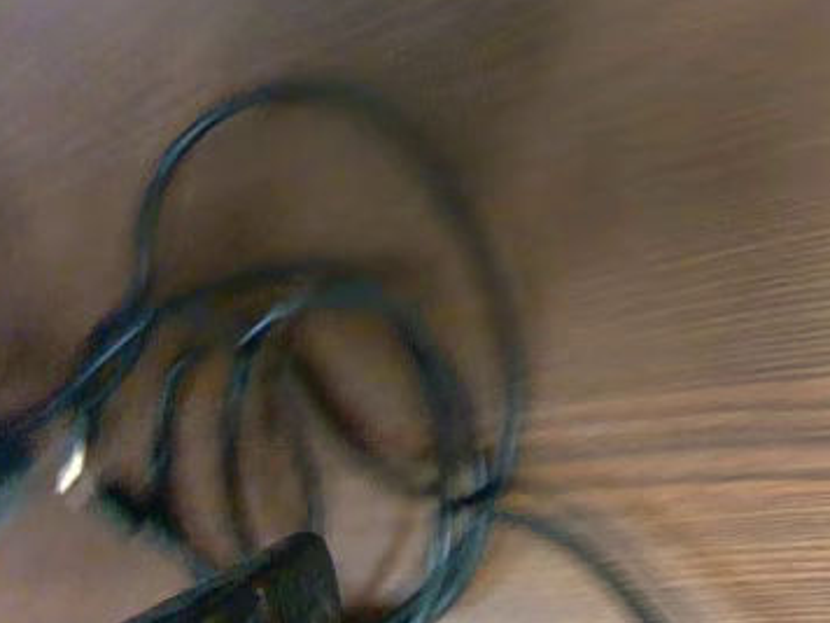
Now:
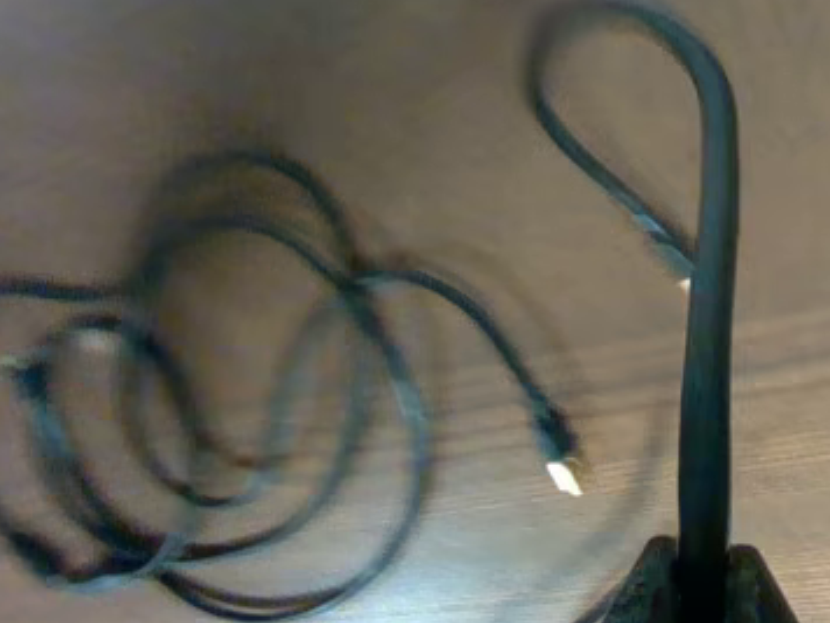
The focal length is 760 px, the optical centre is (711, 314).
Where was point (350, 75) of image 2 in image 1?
[373, 49]
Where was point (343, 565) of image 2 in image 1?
out of view
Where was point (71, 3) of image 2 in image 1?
out of view
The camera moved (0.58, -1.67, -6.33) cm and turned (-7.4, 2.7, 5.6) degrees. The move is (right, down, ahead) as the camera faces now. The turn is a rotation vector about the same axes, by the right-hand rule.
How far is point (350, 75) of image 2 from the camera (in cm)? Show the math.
In image 1: (373, 49)
Lens distortion: small
Without the rotation = (373, 49) rotated by (7.4, -2.7, -5.6) degrees = (278, -35)
Shift in y = -35 - 75 = -110 px
Pixels from centre = -35 - 314 = -349 px
Depth = (focal length * move down - pixels from centre * move ahead) / shift = (760 * (-1.67) - (-349) * (-6.33)) / (-110) = (-1269.2 - 2209.17) / (-110) = -3478.37 / (-110) = 31.6 cm
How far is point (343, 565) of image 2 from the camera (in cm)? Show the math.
In image 1: out of view, so can't triangulate
Depth ~ 36.1 cm
